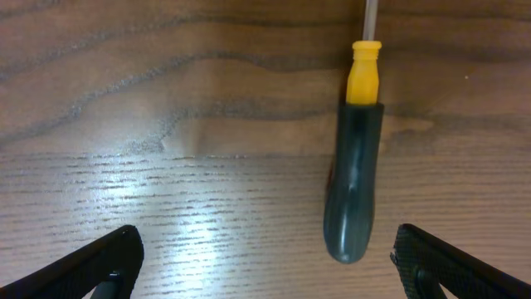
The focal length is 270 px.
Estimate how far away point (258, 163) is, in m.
0.127
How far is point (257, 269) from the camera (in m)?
0.148
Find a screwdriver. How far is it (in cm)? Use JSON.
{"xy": [349, 208], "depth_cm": 11.8}
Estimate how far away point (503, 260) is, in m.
0.153
